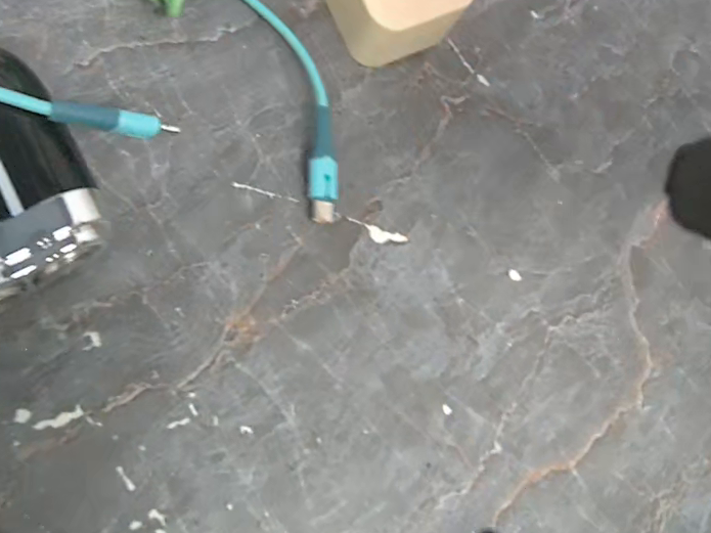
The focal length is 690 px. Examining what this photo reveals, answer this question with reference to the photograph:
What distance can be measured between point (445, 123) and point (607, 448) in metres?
0.126

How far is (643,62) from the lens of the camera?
34.0cm

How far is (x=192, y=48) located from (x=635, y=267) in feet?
0.652

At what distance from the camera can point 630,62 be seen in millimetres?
336

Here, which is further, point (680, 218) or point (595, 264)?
point (595, 264)

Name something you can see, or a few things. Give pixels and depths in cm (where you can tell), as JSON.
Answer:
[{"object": "teal cable", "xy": [11, 97]}, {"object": "wooden power strip", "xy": [405, 12], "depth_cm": 24.5}]

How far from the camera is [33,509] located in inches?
7.39

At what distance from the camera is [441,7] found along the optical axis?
0.250 m

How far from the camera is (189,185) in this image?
22.7cm

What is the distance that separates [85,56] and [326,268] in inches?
4.28

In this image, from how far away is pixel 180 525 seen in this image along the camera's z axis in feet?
0.674

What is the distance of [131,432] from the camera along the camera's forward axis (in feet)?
0.668

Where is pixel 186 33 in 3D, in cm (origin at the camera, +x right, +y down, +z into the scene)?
(-6.2, -8.0, 23.8)

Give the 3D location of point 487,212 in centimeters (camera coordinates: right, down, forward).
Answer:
(4.9, -2.1, 28.0)

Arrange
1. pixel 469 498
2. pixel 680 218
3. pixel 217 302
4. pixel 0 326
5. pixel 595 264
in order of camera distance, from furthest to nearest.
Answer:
1. pixel 595 264
2. pixel 469 498
3. pixel 217 302
4. pixel 0 326
5. pixel 680 218

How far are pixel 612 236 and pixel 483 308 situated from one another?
0.074 m

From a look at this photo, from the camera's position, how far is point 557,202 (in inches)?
11.70

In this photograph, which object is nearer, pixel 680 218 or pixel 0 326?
pixel 680 218
